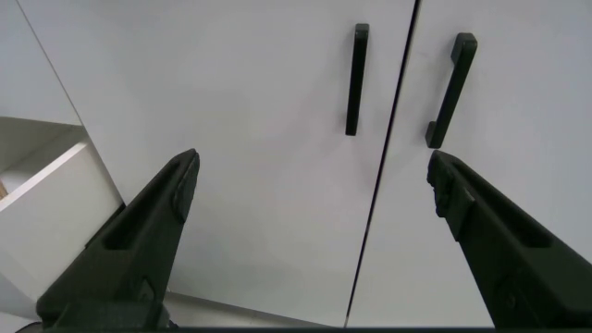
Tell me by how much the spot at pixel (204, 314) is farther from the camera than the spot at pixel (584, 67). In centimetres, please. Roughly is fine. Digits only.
41

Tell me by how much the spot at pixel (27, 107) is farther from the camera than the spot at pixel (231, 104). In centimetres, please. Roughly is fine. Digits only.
7

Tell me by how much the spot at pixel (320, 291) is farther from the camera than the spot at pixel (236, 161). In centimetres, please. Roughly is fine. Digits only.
17

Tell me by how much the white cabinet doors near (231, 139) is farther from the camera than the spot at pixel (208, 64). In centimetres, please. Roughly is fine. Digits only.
6

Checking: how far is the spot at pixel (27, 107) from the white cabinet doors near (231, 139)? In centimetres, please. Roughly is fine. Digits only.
29

